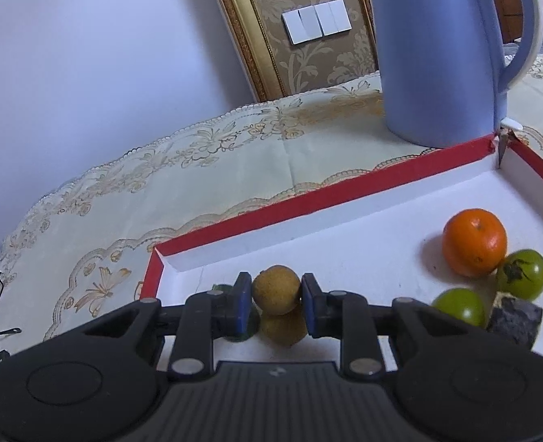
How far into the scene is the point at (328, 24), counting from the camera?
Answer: 65.3 cm
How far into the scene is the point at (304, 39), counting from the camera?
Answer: 66.7 cm
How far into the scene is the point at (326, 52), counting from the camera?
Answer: 70.1 cm
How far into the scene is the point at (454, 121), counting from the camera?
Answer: 24.4 cm
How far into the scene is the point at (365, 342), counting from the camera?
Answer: 7.1 cm
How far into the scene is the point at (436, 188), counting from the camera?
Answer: 22.0 cm
